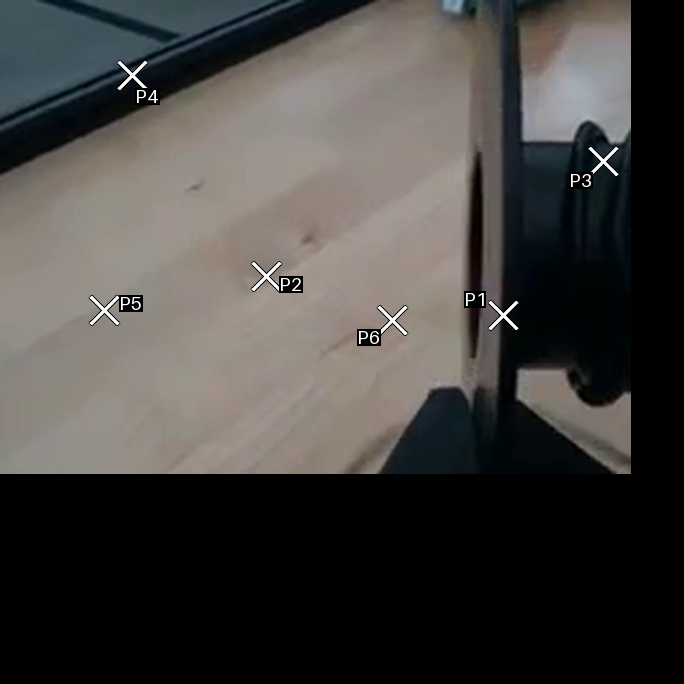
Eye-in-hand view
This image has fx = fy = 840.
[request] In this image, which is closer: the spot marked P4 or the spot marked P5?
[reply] The nearer one is the spot marked P5.
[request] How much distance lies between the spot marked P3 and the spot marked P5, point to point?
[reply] 24.7 cm or so.
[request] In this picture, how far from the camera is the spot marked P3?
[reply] Looks like 10.6 cm.
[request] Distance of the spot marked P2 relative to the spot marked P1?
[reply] Somewhere around 24.0 cm.
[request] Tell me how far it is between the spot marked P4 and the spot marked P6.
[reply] My estimate is 23.4 cm.
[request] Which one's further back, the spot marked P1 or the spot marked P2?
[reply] The spot marked P2 sits farther back.
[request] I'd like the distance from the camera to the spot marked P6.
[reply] Depth: 29.1 cm.
